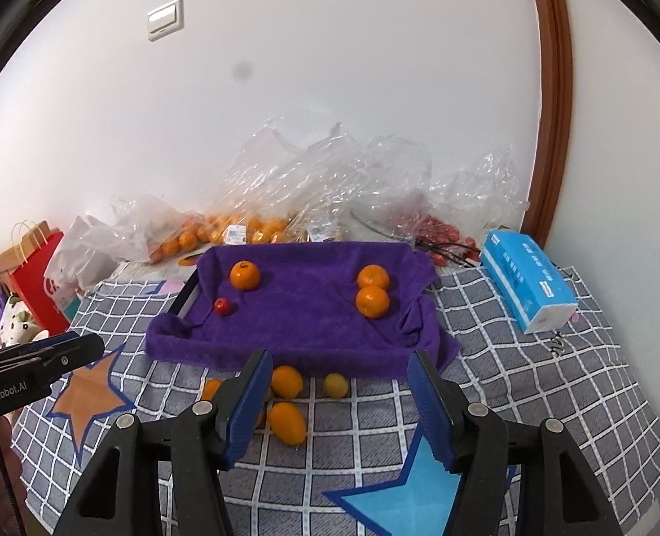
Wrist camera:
Could you estimate how far the blue tissue pack seen at 528,278 is from the camera?
a. 0.571 m
b. 0.280 m
=> b. 0.280 m
For this image, determine the depth of the spot at pixel 271,146.
a. 0.420 m
b. 3.457 m
c. 1.712 m
d. 0.848 m
=> a. 0.420 m
If you measured from the camera, would the spot at pixel 143,171 or the small yellow-green fruit seen at 336,385 be closer?
a. the spot at pixel 143,171
b. the small yellow-green fruit seen at 336,385
=> b. the small yellow-green fruit seen at 336,385
Quick one: depth of the small red fruit seen at 222,305?
a. 0.346 m
b. 1.022 m
c. 0.594 m
=> a. 0.346 m
How far back from the lens is the purple towel seen at 308,320?
a. 0.157 m
b. 1.566 m
c. 0.728 m
d. 0.339 m
=> d. 0.339 m
how far is the purple towel seen at 308,320 from the blue tissue pack seen at 528,278 in real life
a. 0.285 m
b. 0.180 m
=> a. 0.285 m
Estimate the true distance between the small yellow-green fruit seen at 336,385 and the small red fruit seen at 222,305.
a. 0.189 m
b. 0.121 m
=> a. 0.189 m
How much depth separates the spot at pixel 250,491 from the spot at pixel 540,227?
a. 0.034 m
b. 0.338 m
c. 0.158 m
d. 0.073 m
=> b. 0.338 m
